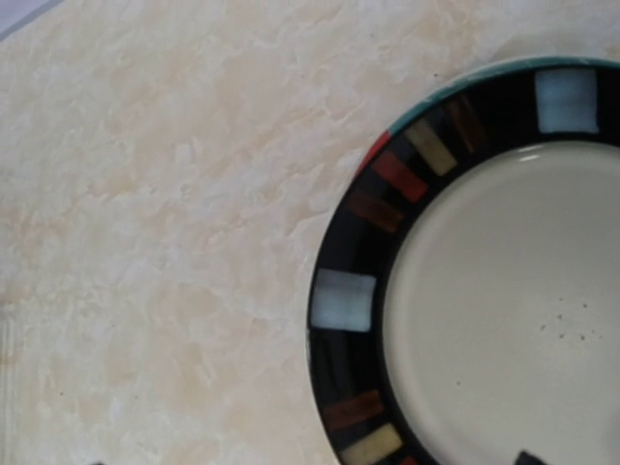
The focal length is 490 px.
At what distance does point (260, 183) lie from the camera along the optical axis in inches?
11.46

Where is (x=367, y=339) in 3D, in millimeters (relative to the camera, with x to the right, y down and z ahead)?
(28, 48, 217)

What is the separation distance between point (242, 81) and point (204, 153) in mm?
52

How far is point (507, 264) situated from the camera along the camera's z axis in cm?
21.5

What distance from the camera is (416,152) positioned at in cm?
22.1

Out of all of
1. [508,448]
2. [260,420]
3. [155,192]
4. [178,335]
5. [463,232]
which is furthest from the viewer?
[155,192]

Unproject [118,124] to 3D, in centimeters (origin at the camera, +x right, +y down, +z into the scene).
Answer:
(-13.9, -8.1, 35.0)

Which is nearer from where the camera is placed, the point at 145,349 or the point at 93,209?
the point at 145,349

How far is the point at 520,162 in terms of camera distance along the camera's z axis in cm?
21.2

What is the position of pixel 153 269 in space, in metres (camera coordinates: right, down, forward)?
(-0.098, 0.024, 0.312)

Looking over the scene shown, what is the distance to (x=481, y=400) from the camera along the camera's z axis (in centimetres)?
20.3

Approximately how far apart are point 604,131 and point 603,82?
0.070ft

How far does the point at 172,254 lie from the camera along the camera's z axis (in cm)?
30.8

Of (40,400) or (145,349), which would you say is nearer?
(145,349)

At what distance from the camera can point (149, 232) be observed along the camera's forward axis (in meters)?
0.319

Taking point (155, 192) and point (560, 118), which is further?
point (155, 192)

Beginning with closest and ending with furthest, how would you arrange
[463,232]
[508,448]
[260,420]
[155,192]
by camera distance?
[508,448]
[463,232]
[260,420]
[155,192]

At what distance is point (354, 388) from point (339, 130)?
143 millimetres

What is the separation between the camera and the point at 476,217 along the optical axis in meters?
0.222

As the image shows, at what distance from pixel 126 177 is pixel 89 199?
0.126 ft

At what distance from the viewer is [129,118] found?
13.65 inches

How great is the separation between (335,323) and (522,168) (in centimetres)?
11.0

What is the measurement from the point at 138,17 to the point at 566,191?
0.335 m
